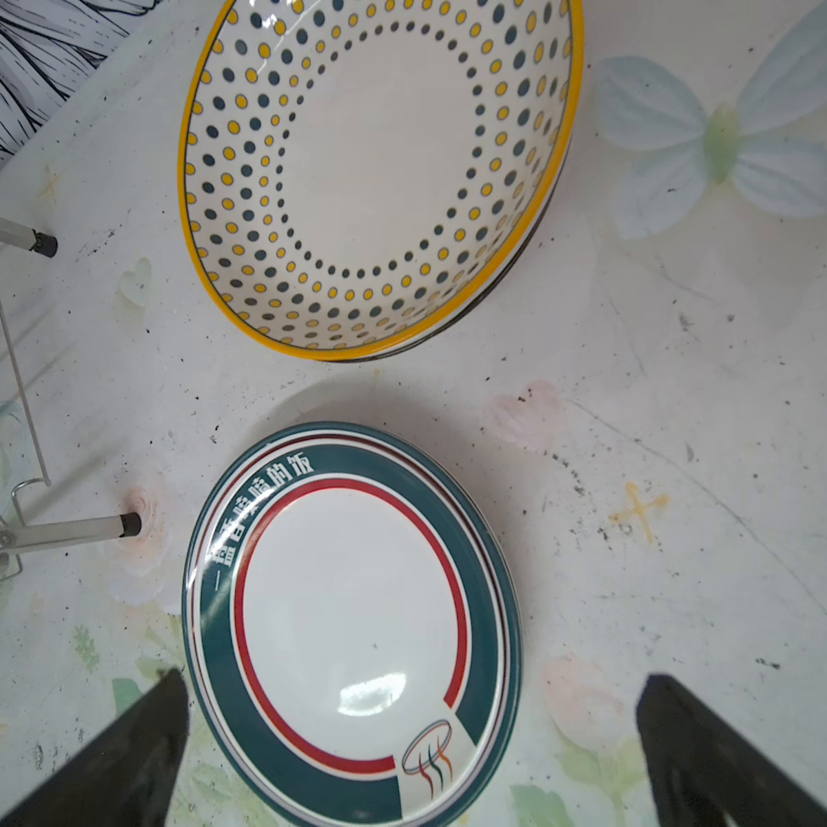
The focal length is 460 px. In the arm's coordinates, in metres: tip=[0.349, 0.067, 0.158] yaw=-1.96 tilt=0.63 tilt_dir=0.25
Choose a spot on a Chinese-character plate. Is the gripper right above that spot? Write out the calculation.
Chinese-character plate: pixel (351, 615)
Where the gripper would land: (529, 551)
Gap right in the picture ≈ -0.095 m
Gap up in the picture ≈ -0.038 m
Picture right, in the arm's axes = (cos(yaw), sin(yaw)) = (cos(-1.96), sin(-1.96)) = (-0.379, -0.925)
Picture up, in the arm's axes = (-sin(yaw), cos(yaw)) = (0.925, -0.379)
Move = gap right · picture right + gap up · picture up = -0.095 · (-0.379, -0.925) + (-0.038) · (0.925, -0.379) = (0.001, 0.102) m
Goal = tip + move = (0.349, 0.067) + (0.001, 0.102) = (0.350, 0.169) m
Length of the move = √(0.001² + 0.102²) = 0.102 m
Lined up (within 0.02 m)? 0.102 ≥ 0.02, so no
